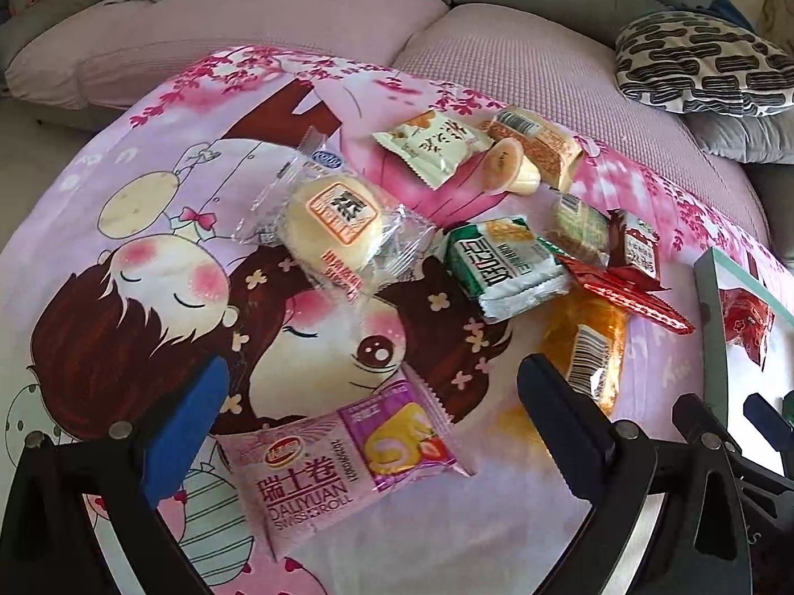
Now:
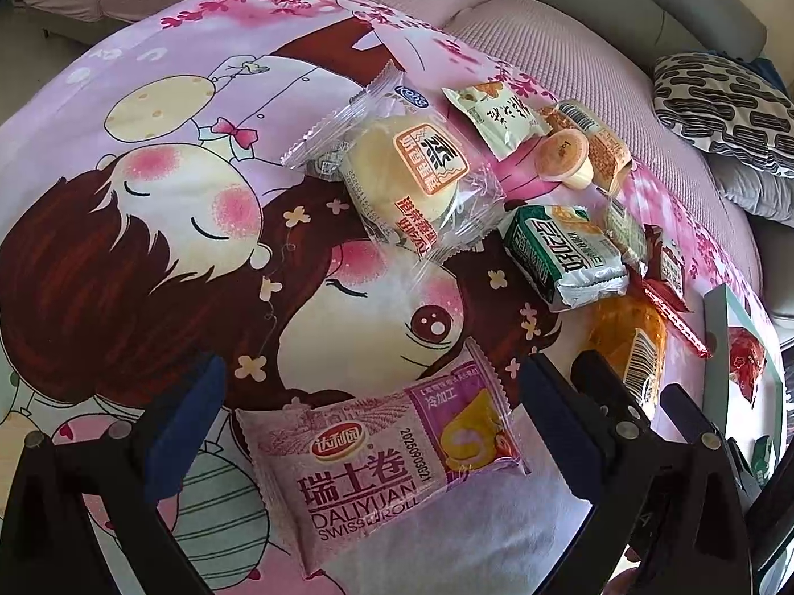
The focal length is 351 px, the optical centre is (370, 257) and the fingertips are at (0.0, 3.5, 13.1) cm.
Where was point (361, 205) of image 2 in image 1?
[300, 262]
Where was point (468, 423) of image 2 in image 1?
[390, 432]
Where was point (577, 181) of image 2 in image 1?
[522, 187]
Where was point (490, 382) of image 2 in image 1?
[425, 396]
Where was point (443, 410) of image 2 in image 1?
[367, 423]
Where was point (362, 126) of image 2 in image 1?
[285, 198]
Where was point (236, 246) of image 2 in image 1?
[211, 310]
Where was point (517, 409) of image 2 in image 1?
[468, 417]
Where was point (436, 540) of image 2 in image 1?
[400, 539]
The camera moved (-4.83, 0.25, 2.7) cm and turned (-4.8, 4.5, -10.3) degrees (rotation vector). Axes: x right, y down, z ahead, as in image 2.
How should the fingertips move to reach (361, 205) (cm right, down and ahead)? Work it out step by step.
In image 1: (300, 262)
Lens distortion: small
With the camera's turn undone = (300, 262) rotated by (4.8, -4.5, 10.3) degrees = (274, 217)
Parallax in x = 274 − 361 = -87 px
Pixels from centre = 274 − 370 = -96 px
Depth = (focal length × move right − pixels from centre × move ahead) / parallax = (351 × (-4.83) − (-96) × 2.7) / (-87) = (-1695.33 − (-259.2)) / (-87) = -1436.13 / (-87) = 16.5 cm
Right of the camera = (x − centre x) × depth / focal length = (361 − 370) × 16.5 / 351 = -0.4 cm
Down from the camera = (y − centre y) × depth / focal length = (205 − 257) × 16.5 / 351 = -2.4 cm
From the fingertips = (right, down, depth) − fingertips = (-0.4, -2.4, 16.5) − (0.0, 3.5, 13.1) = (-0.4, -5.9, 3.4) cm
If I closed now, would that point be between the fingertips? no
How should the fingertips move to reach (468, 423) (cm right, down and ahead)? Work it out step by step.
In image 1: (390, 432)
Lens distortion: too large to triangulate
Depth ≈ 10.9 cm
Right of the camera ≈ 3.4 cm
Down from the camera ≈ 5.8 cm
From the fingertips = (right, down, depth) − fingertips = (3.4, 5.8, 10.9) − (0.0, 3.5, 13.1) = (3.4, 2.3, -2.2) cm
If I closed now, would that point be between the fingertips? maybe
